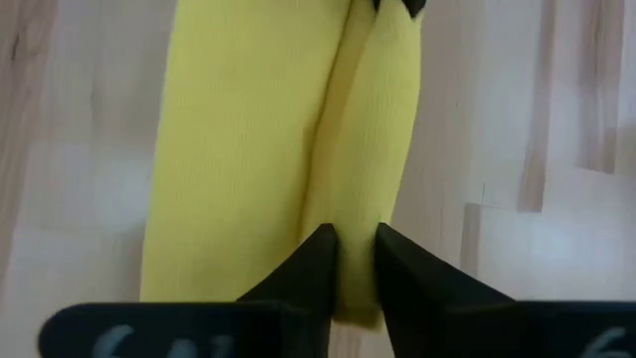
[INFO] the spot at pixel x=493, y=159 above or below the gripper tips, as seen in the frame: Above.
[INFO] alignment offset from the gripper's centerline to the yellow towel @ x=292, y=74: Left 2.1 cm, up 5.2 cm.
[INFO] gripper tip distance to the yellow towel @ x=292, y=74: 6.4 cm.
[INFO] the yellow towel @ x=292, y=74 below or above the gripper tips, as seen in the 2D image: Above.
